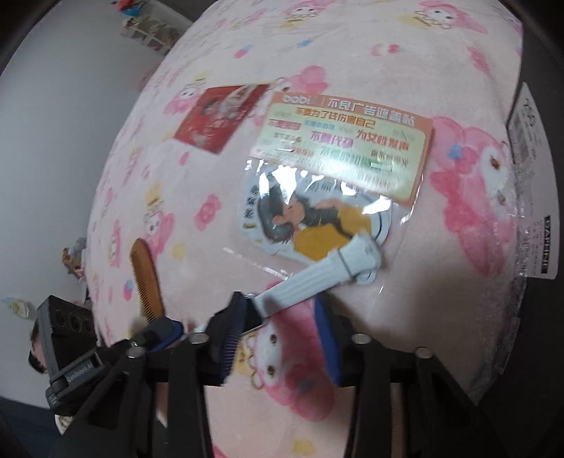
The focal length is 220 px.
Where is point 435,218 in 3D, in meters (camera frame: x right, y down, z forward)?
(0.076, -0.011, 0.085)

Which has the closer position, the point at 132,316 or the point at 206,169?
the point at 206,169

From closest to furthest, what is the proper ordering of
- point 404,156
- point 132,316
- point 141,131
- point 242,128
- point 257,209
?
point 404,156
point 257,209
point 242,128
point 132,316
point 141,131

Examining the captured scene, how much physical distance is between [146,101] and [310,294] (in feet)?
2.170

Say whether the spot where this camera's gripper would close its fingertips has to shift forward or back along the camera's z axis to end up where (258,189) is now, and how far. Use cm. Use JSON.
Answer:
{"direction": "forward", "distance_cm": 1.9}

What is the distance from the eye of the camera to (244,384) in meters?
0.132

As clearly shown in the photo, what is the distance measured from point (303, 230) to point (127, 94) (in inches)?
90.39

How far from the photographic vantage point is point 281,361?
0.392 ft

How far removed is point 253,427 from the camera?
12.0 cm

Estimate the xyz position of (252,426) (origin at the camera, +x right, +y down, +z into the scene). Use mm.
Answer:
(-20, 142, 121)

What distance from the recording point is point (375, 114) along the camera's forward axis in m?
0.107

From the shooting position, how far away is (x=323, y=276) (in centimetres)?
10.9

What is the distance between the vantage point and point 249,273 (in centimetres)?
14.4

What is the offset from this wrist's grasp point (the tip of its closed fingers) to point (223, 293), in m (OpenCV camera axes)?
(-0.042, 0.003, 0.025)

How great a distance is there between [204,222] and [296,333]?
0.386 feet

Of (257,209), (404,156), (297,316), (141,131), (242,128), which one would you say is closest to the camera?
(404,156)

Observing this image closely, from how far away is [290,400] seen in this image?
11.1 cm

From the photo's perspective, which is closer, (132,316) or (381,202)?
(381,202)

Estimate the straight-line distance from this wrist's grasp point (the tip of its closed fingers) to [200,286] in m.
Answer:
0.078

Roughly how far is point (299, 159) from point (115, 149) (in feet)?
2.442

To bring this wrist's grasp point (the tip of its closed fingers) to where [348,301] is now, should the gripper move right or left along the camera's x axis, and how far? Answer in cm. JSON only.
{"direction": "right", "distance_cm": 3.4}

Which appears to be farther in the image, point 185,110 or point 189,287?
point 185,110

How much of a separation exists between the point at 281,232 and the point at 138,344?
139 millimetres

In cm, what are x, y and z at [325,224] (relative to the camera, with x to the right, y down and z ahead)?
(2.6, -0.9, 11.8)

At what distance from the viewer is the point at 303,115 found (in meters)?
0.138

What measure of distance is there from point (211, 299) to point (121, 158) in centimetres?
48.8

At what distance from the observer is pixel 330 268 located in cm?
10.7
